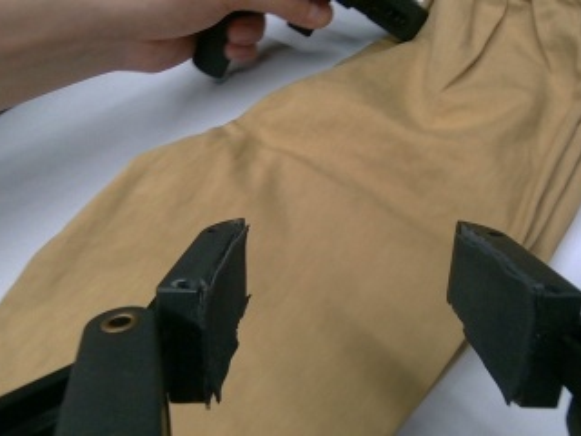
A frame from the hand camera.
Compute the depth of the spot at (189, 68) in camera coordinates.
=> approx. 309 millimeters
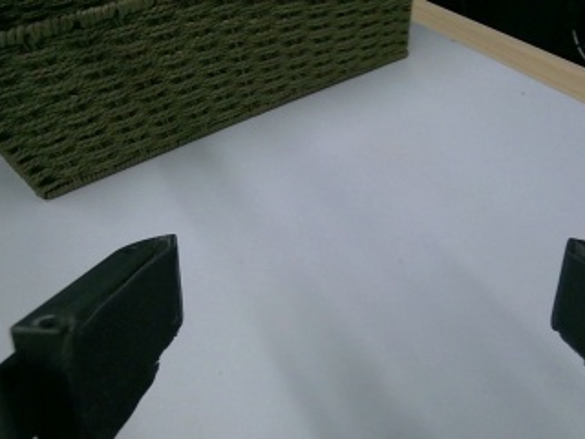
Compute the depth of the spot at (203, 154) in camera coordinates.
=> approx. 354 millimeters
